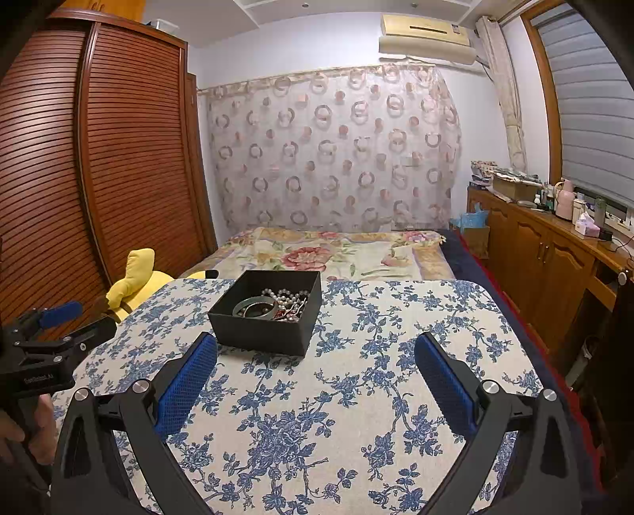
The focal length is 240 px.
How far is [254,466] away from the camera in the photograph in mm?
161

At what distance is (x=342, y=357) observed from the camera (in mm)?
285

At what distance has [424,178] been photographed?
187.9 cm

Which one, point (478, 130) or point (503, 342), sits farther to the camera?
point (478, 130)

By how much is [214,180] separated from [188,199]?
42.54 inches

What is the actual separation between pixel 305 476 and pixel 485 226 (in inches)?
77.70

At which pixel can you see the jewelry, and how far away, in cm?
(277, 307), 35.1 cm

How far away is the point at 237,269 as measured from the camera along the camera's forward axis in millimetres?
1134

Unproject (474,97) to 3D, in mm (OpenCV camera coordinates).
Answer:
(1441, -1542, 1444)

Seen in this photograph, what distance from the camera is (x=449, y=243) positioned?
122.6 cm

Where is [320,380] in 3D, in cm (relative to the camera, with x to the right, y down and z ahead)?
(0.6, 12.7, 25.5)

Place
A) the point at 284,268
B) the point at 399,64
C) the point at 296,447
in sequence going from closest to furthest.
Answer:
the point at 296,447 → the point at 284,268 → the point at 399,64

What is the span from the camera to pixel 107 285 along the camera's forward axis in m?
0.72

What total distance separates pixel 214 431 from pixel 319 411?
113 mm

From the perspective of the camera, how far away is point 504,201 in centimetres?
128.2

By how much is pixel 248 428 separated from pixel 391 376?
16.4 cm

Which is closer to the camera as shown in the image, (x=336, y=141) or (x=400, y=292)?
(x=400, y=292)

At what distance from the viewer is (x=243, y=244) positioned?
1403 millimetres
